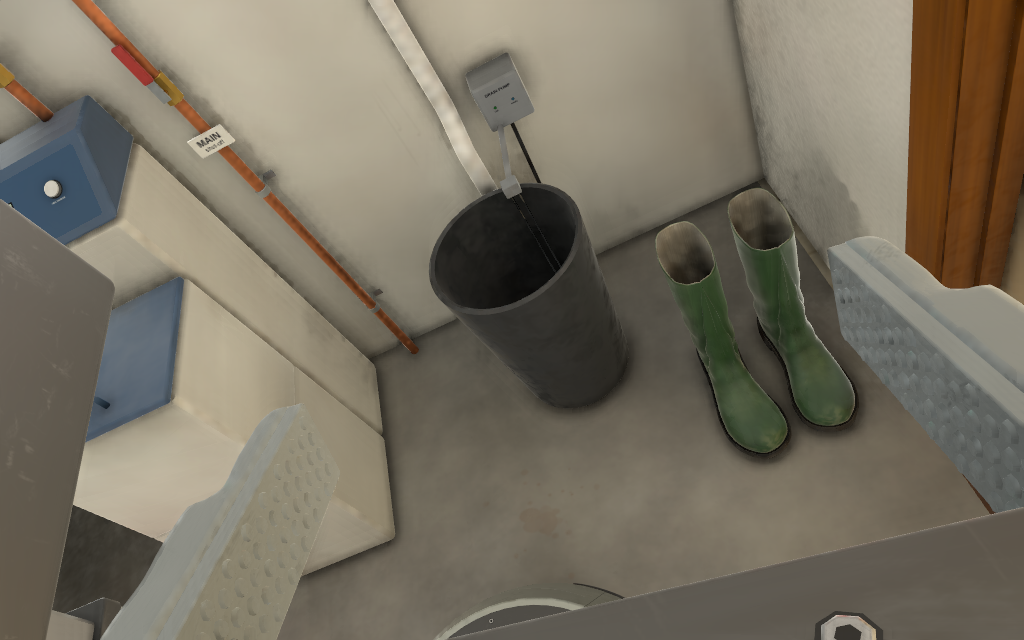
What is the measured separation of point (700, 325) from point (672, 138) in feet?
1.597

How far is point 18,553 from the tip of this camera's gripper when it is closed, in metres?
0.269

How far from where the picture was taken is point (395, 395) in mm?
1774

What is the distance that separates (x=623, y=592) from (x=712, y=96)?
0.992 meters

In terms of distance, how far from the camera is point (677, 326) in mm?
1566

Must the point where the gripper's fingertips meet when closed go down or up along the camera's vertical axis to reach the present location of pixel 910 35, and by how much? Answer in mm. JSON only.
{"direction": "up", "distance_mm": 317}

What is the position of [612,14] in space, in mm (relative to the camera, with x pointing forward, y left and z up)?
(1312, -182, 553)

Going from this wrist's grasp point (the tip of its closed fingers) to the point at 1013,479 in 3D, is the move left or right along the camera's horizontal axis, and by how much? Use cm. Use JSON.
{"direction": "right", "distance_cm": 5.1}

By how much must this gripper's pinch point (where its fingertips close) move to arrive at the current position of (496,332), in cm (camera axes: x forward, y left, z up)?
(113.1, 3.8, -1.2)

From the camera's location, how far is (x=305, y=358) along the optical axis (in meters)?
1.502

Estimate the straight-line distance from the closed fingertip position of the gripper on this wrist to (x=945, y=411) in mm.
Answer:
70

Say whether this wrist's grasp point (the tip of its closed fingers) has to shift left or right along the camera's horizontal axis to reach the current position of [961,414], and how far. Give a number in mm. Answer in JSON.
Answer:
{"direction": "right", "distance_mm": 51}

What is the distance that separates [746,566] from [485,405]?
65.7 cm

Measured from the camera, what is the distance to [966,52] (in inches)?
27.52

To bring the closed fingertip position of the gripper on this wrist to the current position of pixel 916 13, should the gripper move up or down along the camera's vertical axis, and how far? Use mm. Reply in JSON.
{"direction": "up", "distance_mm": 314}

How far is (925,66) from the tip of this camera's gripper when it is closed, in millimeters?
778

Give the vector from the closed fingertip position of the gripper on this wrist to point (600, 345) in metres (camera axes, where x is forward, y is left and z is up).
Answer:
(1.260, -0.162, -0.039)

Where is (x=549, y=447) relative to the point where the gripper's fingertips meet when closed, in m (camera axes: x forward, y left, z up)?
(1.373, -0.068, -0.258)

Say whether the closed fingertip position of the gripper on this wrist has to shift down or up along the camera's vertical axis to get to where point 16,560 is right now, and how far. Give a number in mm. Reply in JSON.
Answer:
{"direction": "down", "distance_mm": 87}

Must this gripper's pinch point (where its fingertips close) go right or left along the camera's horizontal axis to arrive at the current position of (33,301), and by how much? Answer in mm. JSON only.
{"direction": "left", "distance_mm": 247}
